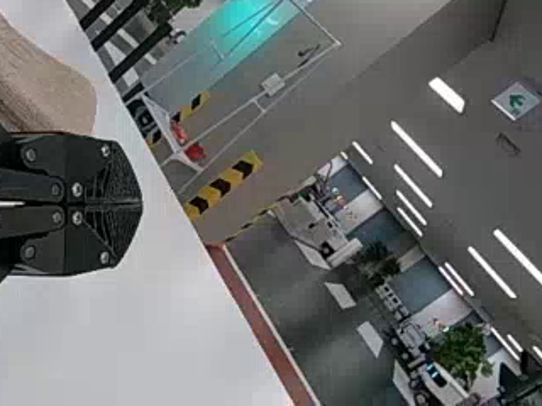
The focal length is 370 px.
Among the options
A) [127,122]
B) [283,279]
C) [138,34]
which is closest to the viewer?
[127,122]

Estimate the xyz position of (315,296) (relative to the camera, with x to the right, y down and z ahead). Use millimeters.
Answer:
(635, 1339, 5249)

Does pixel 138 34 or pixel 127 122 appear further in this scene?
pixel 138 34

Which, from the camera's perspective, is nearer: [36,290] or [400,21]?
[36,290]

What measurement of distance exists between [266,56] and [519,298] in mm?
7251

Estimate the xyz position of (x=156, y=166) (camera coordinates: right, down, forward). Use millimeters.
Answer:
(-192, -61, 612)

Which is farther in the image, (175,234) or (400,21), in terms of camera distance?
(400,21)

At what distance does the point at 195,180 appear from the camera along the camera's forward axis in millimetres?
2399

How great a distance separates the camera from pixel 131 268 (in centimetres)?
38.5

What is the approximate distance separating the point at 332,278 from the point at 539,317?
149.93 inches

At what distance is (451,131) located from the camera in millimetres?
4621

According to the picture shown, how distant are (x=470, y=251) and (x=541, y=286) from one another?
2090 millimetres

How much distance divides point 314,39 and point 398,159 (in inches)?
238.71

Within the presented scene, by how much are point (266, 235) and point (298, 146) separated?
2862 millimetres

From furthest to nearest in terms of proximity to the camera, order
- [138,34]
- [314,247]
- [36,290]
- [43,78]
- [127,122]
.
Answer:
[314,247]
[138,34]
[127,122]
[43,78]
[36,290]

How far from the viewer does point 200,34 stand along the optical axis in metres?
2.741

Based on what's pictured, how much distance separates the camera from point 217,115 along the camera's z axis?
2480 mm

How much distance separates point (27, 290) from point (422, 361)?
9.465 m

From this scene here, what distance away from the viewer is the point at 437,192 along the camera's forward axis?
6.990 meters

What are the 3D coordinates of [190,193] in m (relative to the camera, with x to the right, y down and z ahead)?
(-0.530, -0.061, 2.409)

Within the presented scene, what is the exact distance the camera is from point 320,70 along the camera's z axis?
2280mm

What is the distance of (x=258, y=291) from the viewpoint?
335.3cm

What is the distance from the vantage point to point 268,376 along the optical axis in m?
0.469
